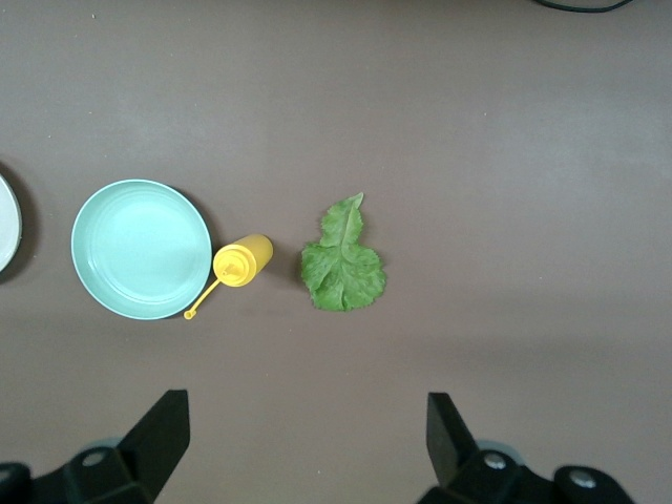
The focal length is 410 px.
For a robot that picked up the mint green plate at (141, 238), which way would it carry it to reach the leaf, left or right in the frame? right
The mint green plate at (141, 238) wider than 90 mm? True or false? true
